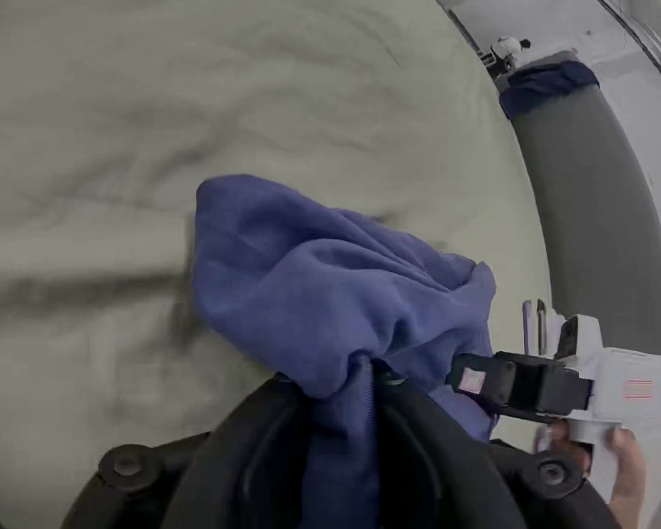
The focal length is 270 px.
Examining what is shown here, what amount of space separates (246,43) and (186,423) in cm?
21.7

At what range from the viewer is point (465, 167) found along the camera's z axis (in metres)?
0.34

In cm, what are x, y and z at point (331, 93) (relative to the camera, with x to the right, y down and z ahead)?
(-0.1, -13.1, 18.0)

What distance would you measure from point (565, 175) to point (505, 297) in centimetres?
84.5

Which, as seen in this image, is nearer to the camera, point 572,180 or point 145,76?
point 145,76

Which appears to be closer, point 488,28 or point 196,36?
point 196,36

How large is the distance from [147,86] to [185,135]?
37mm

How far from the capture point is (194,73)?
0.369ft

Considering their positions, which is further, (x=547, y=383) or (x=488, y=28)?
(x=488, y=28)

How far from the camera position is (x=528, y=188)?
30.32 inches

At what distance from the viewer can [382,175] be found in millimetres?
204

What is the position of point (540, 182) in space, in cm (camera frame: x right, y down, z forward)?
(85.0, -31.8, 84.3)

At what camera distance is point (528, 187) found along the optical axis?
0.79 m

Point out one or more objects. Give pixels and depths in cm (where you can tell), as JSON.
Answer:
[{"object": "dark blue garment", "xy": [548, 81], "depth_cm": 74.6}, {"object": "shirt", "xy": [311, 272]}]

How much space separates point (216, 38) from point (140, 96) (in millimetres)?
68

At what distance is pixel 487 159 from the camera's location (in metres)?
0.44

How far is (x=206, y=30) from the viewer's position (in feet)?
0.38

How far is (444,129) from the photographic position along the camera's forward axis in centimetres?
31.4
